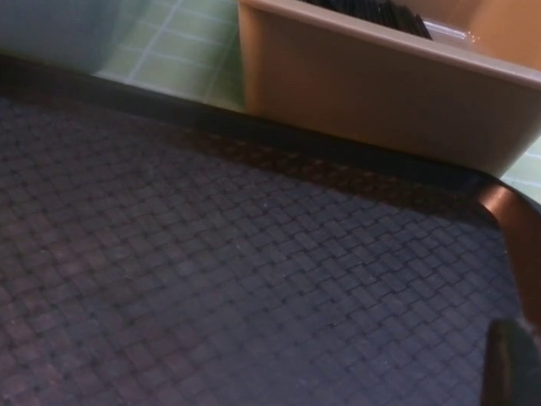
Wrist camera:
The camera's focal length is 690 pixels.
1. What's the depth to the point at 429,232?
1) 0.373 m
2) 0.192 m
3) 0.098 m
1
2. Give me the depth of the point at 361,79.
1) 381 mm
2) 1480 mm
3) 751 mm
1
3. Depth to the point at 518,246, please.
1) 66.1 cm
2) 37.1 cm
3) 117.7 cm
2
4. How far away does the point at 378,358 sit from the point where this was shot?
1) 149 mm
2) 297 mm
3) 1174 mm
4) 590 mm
2
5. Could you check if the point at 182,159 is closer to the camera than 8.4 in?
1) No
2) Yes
1
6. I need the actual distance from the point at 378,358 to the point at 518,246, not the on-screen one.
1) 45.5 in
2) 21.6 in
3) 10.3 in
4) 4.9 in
4
